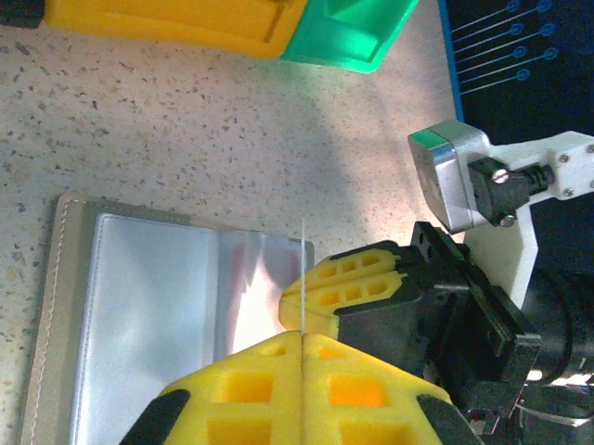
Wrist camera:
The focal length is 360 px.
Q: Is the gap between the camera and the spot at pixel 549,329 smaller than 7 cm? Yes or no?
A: no
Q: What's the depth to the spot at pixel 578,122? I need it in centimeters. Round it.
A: about 55 cm
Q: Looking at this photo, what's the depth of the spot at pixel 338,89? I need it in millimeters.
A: about 309 mm
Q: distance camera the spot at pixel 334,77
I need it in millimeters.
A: about 307 mm
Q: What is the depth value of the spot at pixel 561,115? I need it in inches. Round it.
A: about 22 in
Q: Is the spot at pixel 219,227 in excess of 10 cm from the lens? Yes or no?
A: yes
